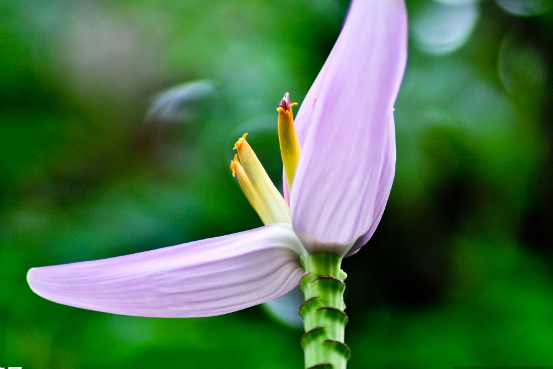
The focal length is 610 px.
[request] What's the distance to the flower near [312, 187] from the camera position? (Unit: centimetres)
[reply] 23.9 cm
